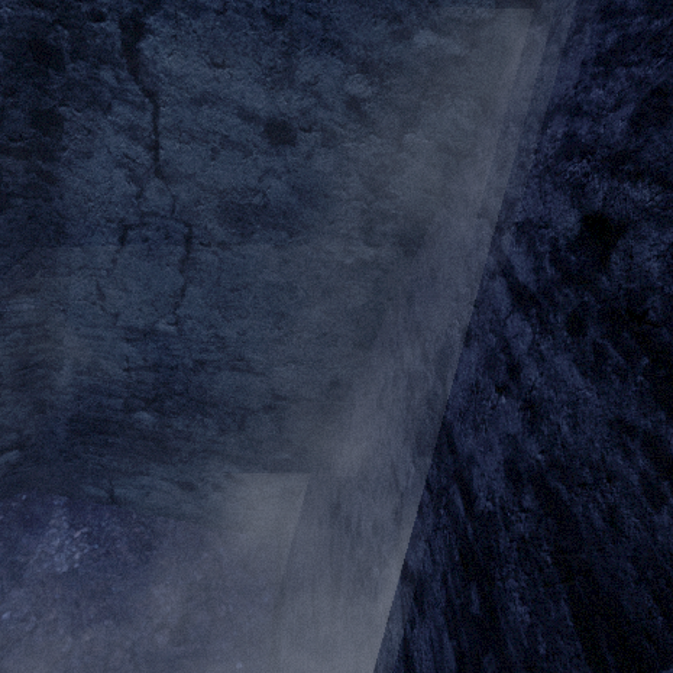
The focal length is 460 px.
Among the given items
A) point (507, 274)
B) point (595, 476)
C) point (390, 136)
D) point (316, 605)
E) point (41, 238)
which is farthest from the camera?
point (316, 605)

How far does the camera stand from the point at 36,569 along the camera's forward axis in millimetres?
3962

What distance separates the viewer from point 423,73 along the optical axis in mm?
2564

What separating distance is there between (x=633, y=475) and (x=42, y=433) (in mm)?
4428

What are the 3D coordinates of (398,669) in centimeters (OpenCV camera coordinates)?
(26, 143, 202)

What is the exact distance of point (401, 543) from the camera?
2.29 metres

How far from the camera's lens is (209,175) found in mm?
2846

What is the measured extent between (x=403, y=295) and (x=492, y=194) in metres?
1.03

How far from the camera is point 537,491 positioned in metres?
1.50

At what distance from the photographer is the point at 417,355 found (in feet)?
8.86

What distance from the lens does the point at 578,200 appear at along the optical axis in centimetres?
168

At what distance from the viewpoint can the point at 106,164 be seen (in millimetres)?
2777

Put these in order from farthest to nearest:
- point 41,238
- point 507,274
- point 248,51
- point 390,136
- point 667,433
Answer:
1. point 41,238
2. point 390,136
3. point 248,51
4. point 507,274
5. point 667,433

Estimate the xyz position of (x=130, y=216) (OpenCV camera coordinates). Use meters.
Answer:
(-1.35, -0.79, 2.97)

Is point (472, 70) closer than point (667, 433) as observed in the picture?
No

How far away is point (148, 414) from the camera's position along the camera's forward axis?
395 centimetres

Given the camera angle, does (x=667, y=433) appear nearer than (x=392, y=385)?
Yes

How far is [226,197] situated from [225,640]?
3736mm

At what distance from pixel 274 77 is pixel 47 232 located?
1.80 metres

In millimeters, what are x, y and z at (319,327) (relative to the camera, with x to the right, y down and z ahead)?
(-136, -68, 3487)

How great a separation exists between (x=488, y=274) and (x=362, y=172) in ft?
3.76

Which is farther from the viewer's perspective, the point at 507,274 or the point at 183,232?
the point at 183,232

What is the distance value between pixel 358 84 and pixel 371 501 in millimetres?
2416
